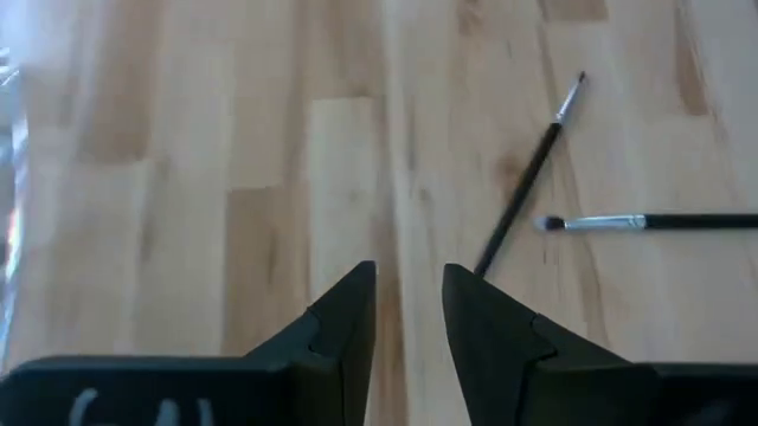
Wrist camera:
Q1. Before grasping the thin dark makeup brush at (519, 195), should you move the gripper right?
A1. Yes.

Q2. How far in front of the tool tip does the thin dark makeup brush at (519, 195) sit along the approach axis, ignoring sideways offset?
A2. About 9.2 centimetres, forward only.

